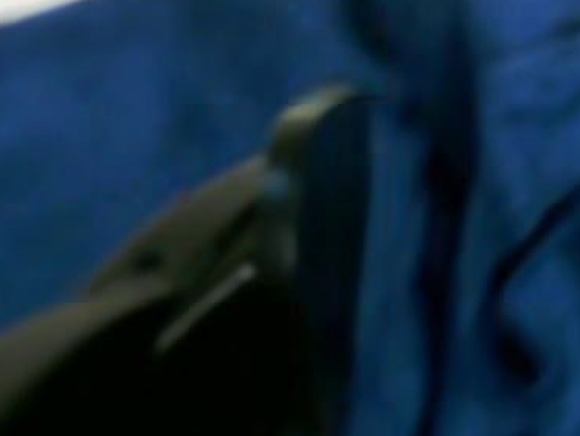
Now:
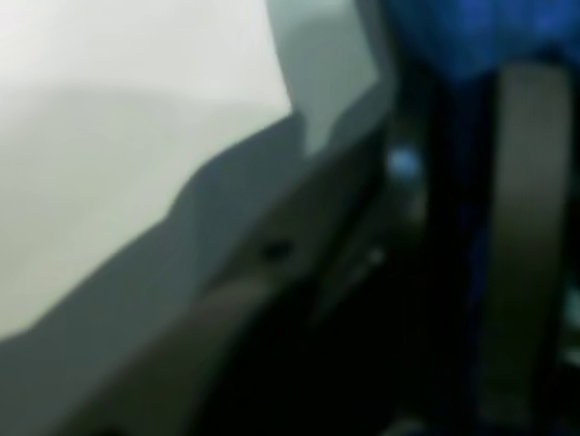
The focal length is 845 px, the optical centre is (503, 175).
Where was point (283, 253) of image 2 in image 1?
on the gripper
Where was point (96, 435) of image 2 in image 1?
on the gripper
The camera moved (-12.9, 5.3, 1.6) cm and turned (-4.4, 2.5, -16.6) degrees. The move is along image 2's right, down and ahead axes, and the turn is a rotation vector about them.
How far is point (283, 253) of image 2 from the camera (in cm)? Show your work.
In image 1: it moves with the camera, so can't triangulate
Estimated depth ≈ 8.7 cm
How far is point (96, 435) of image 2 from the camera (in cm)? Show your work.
In image 1: it moves with the camera, so can't triangulate
Estimated depth ≈ 6.3 cm
